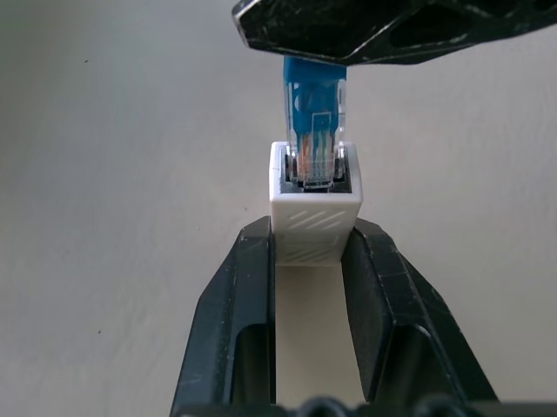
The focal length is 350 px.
The estimated depth of the point at [319, 193] from the camera is 7.9 cm.
Along the camera's viewing axis, the point at [83, 396] is 9.0 cm out.
The camera's distance to the point at [167, 155] comes out to 11.3 cm.
